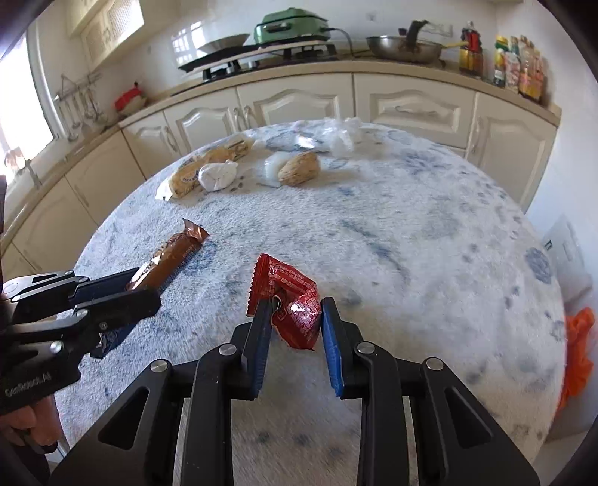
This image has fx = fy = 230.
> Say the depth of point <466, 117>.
19.3 in, roughly.
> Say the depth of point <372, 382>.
2.4 in, roughly.
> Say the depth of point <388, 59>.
23.4 in, roughly.
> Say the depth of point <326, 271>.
6.1 in, roughly.
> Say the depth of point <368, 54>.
26.7 in, roughly.
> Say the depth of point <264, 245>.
7.0 in, roughly.
